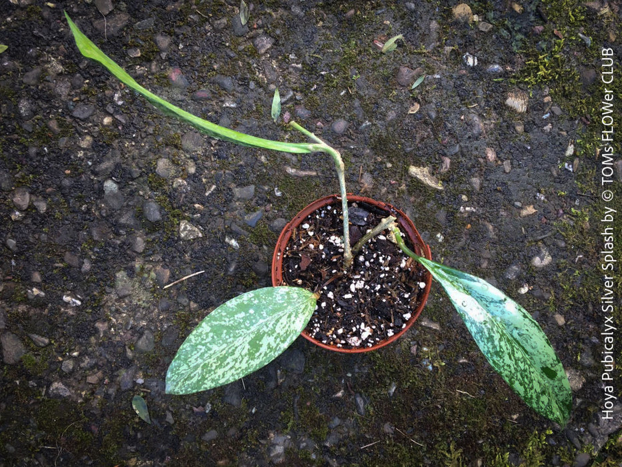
Input: What's the distance from my viewpoint to the potted plant? Tell me briefly.
Output: Estimated at 35.4 cm.
Input: Let me know the depth of the grey stone at <111, 24>. Tell me briefly.
Output: 44.2 cm from the camera.
Input: Does the gap between the lens and the terracotta pot exceed 20 cm? Reply YES or NO.
Output: YES
Input: How much farther from the viewer is the silver-splashed leaf at <509, 341> than the green leaf at <177, 110>? Tell me briefly.
Output: Around 4.5 cm, I think.
Input: Can you tell how far the point at <372, 110> is from the camera? Tell me briefly.
Output: Close to 45.5 cm.
Input: Measure the straight-line distance from the grey stone at <111, 24> to the potted plant at <293, 305>. Tell me briefly.
Output: Best guess: 25.3 cm.
